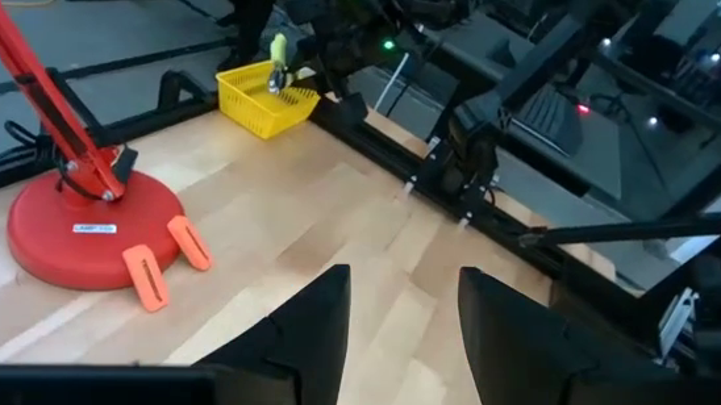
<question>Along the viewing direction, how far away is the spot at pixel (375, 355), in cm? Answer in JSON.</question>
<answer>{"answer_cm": 44.4}</answer>
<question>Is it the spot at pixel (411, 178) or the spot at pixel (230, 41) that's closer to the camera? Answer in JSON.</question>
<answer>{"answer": "spot at pixel (411, 178)"}</answer>
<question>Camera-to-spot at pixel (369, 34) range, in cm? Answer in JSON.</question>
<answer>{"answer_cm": 51.4}</answer>
